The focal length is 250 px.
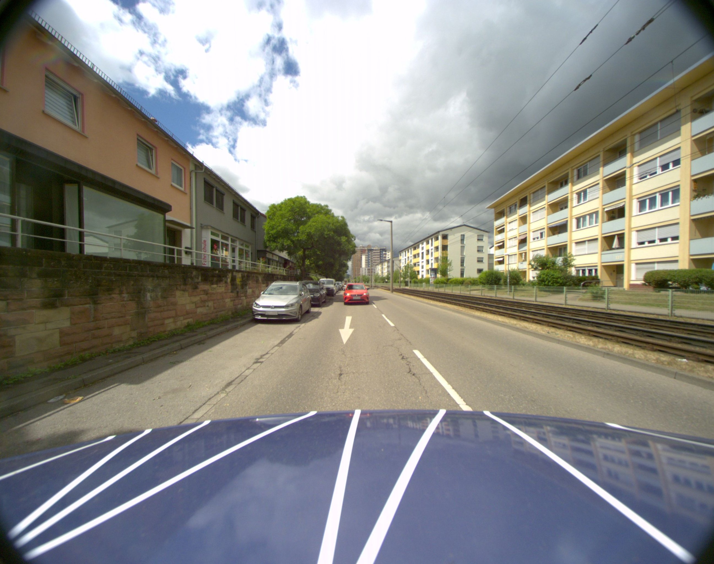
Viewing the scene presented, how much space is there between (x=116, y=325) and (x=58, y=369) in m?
1.13

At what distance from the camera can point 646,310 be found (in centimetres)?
1228

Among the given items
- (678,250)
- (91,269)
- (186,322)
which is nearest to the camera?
(91,269)

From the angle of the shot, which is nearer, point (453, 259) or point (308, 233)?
point (308, 233)

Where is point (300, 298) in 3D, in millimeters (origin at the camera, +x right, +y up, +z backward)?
(-2366, -544, -10321)

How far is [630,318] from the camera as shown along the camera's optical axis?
408 inches

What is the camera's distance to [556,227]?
30.5 metres

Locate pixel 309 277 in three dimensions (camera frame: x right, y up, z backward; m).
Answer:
(-5.47, 0.86, -27.85)

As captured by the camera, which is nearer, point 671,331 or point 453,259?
point 671,331

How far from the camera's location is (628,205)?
20764 millimetres

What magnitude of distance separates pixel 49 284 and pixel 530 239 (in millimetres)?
42119

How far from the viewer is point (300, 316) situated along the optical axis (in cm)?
997

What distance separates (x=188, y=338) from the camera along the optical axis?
22.3 feet

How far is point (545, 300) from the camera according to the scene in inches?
725

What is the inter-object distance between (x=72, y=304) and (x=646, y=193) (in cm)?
3237

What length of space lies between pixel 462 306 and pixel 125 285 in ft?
52.0

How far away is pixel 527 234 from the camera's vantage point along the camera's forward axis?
3496 centimetres

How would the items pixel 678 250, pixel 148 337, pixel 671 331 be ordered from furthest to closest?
pixel 678 250 > pixel 671 331 > pixel 148 337

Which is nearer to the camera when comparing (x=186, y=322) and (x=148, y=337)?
(x=148, y=337)

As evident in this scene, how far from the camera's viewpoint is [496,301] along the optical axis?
64.9ft

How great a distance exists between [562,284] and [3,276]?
31.3m

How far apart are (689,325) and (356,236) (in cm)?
4901

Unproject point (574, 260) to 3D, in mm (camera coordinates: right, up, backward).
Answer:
(21225, 2330, -24609)
